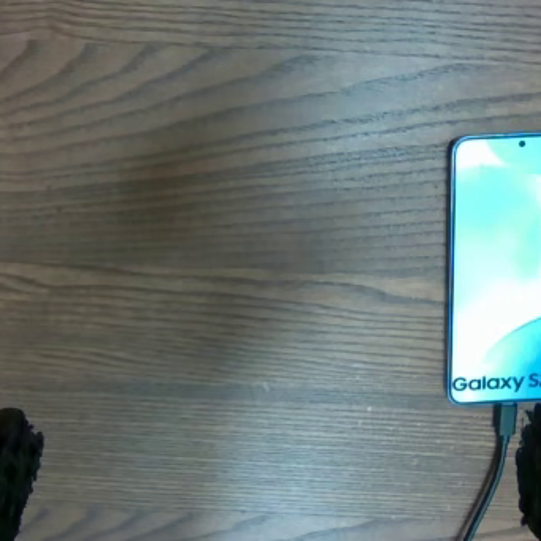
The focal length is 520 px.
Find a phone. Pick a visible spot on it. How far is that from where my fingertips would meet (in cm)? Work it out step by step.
Where the fingertips would meet: at (279, 439), depth: about 9.5 cm
Phone: at (518, 268), depth: about 28.9 cm
Ahead = object depth - fingertip depth = 28.9 - 9.5 = 19.4 cm
Right of the fingertips: about 13.3 cm
Down from the fingertips: about -2.8 cm
Straight-line distance = sqrt(ahead^2 + right^2 + down^2) = sqrt(19.4^2 + 13.3^2 + (-2.8)^2) = 23.7 cm
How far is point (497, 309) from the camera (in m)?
0.29
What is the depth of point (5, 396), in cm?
31.2
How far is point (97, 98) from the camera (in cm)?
27.5
